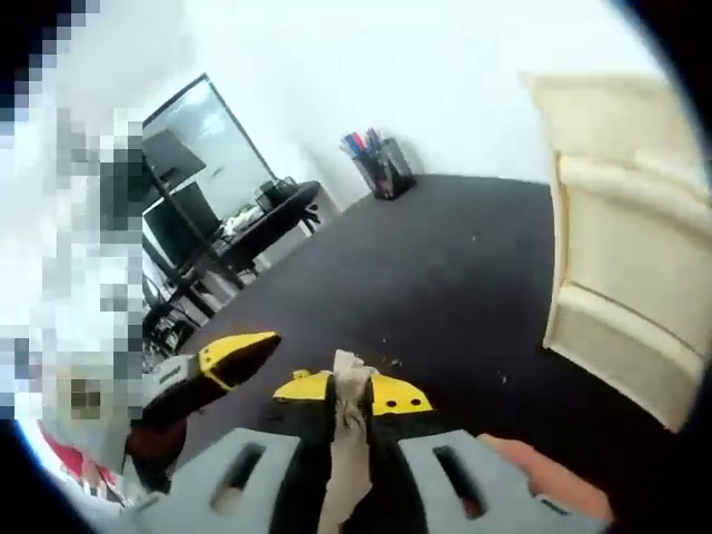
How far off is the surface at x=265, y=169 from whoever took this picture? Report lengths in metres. 2.070 m.
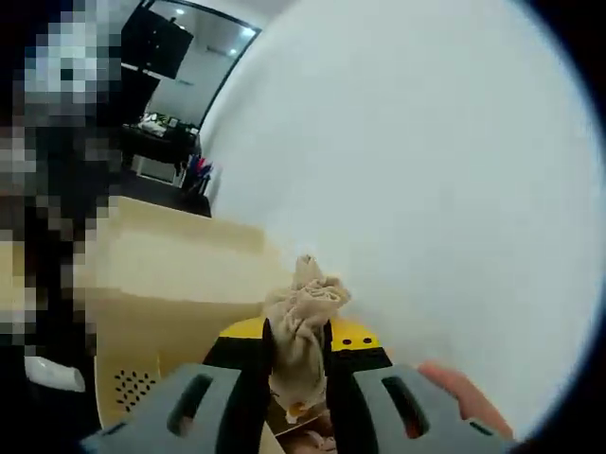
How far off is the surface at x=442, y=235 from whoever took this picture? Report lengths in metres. 0.109 m.
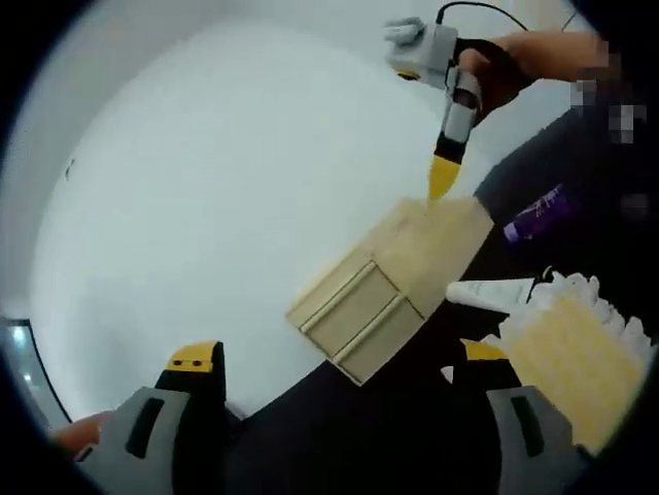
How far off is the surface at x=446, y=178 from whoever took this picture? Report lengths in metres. 0.175 m.
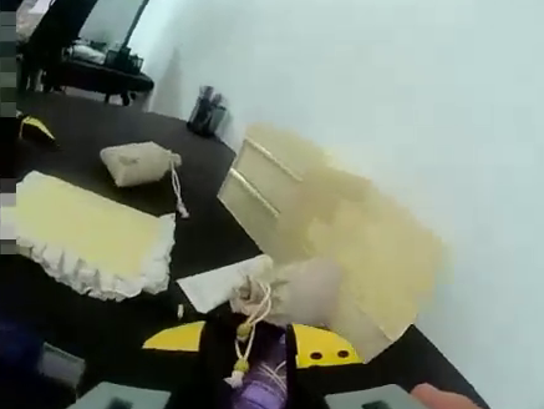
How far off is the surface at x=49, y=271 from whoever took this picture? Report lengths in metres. 0.152 m.
